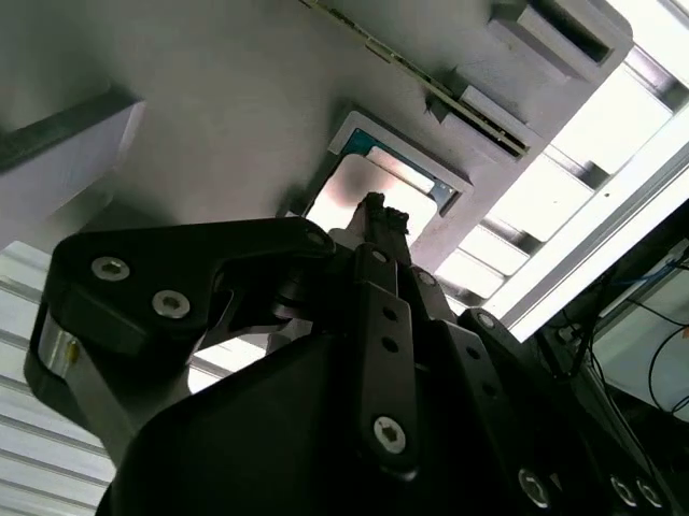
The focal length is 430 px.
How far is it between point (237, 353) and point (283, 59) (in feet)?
0.52

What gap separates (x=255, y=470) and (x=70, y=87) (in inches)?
6.53

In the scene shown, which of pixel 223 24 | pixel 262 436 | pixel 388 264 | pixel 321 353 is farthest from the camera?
pixel 223 24

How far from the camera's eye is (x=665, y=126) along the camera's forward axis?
0.17 metres

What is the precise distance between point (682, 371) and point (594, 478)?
1511 mm

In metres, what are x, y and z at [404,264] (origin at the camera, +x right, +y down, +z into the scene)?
(0.019, 0.003, 0.130)

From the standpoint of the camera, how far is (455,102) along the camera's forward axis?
0.13m

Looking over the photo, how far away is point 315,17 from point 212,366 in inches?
7.54

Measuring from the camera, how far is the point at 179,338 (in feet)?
0.23

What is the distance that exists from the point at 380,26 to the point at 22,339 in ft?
0.82

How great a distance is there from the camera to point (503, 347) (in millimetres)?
108

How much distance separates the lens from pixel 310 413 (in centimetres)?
6.9

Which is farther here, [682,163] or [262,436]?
[682,163]

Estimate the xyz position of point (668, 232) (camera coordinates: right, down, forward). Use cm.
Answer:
(77.3, -5.5, 100.3)

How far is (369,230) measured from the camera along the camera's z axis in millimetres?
144

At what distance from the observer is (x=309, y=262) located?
11.0 centimetres

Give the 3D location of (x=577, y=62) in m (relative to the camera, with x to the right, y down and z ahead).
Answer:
(0.073, -0.060, 0.131)

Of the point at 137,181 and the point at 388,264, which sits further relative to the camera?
the point at 137,181

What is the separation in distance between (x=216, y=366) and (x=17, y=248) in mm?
117

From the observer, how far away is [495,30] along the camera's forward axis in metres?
0.15

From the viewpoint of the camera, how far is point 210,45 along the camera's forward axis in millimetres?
151

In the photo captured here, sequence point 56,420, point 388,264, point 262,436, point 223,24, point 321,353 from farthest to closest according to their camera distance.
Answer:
point 56,420 → point 223,24 → point 388,264 → point 321,353 → point 262,436

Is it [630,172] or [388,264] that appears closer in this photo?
[388,264]
